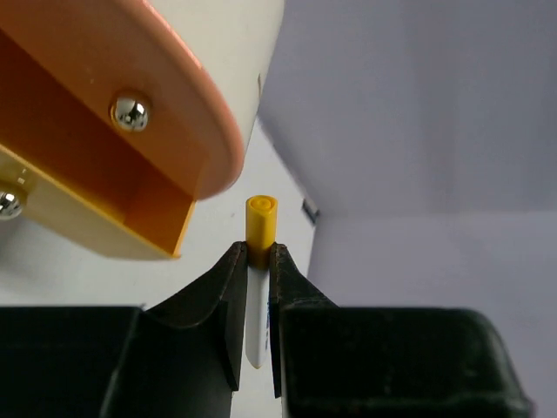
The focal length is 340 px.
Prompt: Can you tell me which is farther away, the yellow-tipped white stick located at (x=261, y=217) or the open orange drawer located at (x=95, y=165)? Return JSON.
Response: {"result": "open orange drawer"}

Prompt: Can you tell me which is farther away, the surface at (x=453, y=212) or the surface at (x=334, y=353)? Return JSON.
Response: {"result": "surface at (x=453, y=212)"}

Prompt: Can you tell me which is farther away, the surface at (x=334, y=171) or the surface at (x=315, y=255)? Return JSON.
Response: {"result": "surface at (x=315, y=255)"}

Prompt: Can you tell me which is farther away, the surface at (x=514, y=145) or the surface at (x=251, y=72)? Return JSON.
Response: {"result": "surface at (x=514, y=145)"}

